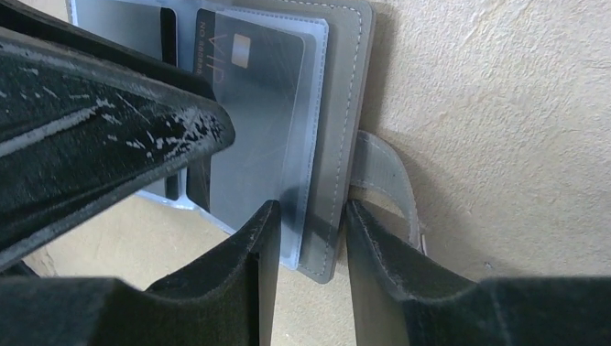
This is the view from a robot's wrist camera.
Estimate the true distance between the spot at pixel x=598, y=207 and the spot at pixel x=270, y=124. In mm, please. That's roughly 106 millimetres.
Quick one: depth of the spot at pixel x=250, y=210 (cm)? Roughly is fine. Close to 17 centimetres.
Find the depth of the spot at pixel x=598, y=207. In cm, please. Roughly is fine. The depth is 11 centimetres.
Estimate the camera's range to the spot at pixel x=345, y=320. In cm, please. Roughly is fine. About 17 centimetres.
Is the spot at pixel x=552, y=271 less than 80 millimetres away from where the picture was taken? no
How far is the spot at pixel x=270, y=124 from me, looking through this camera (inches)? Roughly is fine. The spot at pixel x=270, y=124 sits about 6 inches away.
